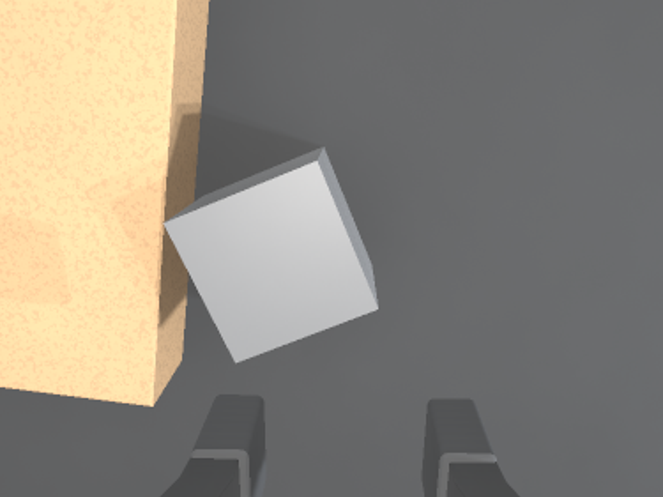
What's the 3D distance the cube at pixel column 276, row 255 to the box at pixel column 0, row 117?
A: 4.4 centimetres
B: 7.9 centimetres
B
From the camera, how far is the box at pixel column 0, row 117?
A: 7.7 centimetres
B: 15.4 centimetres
B
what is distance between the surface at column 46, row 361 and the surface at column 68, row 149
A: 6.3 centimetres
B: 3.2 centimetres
A
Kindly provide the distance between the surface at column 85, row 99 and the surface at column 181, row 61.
2.6 centimetres
